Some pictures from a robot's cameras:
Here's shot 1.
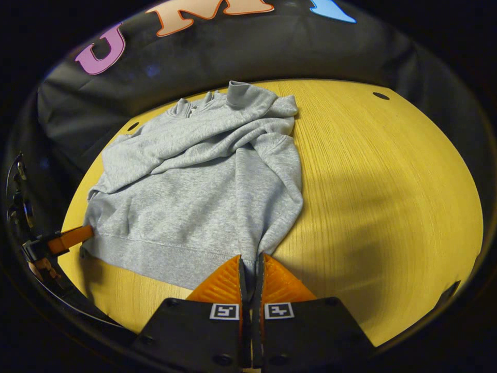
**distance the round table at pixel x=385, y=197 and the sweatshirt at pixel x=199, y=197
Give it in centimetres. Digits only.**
23.5

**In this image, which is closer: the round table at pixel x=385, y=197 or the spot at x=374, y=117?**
round table at pixel x=385, y=197

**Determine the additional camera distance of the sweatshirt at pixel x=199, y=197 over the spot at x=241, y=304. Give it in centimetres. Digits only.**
12.6

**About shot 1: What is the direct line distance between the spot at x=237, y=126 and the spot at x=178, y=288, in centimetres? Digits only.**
24.9

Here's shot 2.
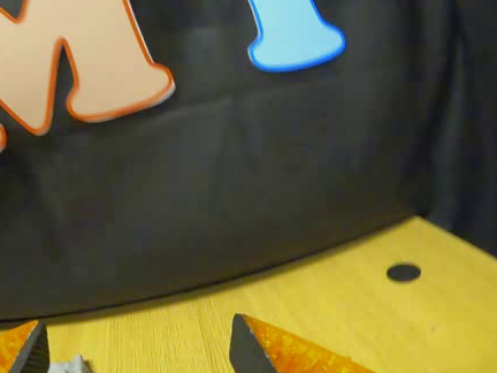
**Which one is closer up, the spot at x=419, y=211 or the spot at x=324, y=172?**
spot at x=324, y=172

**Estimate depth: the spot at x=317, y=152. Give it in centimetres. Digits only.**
55.4

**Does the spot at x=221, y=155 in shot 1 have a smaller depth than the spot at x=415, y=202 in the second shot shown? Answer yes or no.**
yes

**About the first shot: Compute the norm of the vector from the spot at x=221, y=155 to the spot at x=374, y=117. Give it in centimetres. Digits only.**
33.2

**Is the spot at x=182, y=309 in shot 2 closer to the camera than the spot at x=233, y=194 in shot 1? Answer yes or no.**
no

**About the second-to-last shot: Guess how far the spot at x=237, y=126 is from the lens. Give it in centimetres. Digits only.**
22.5

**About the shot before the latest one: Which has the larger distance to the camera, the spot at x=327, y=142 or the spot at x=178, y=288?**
spot at x=327, y=142

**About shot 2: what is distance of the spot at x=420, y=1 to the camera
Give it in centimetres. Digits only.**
62.8

